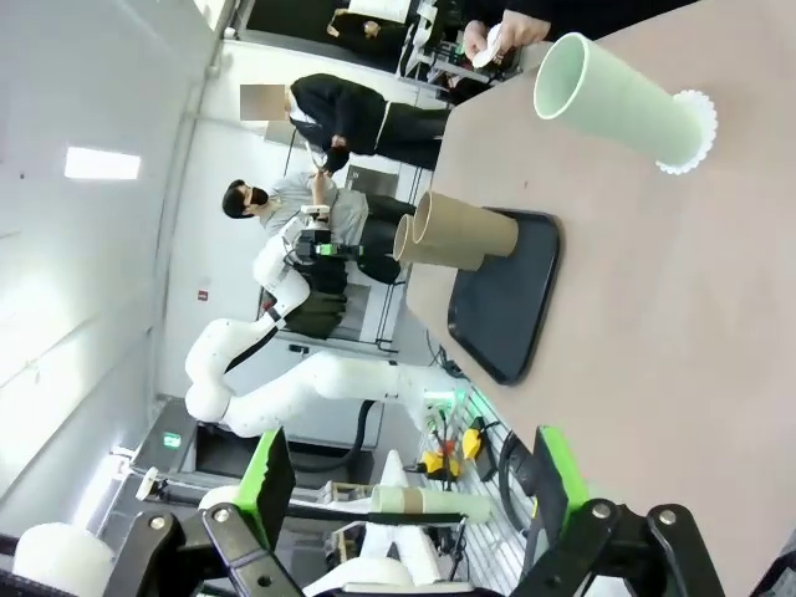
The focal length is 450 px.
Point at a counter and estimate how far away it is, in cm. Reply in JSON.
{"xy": [697, 323], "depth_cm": 34.5}
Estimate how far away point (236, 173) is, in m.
4.13
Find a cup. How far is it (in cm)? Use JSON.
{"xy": [610, 101], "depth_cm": 31.8}
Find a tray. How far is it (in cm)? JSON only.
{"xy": [510, 312], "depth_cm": 69.1}
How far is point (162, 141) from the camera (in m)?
3.40
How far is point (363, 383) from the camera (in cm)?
110.8
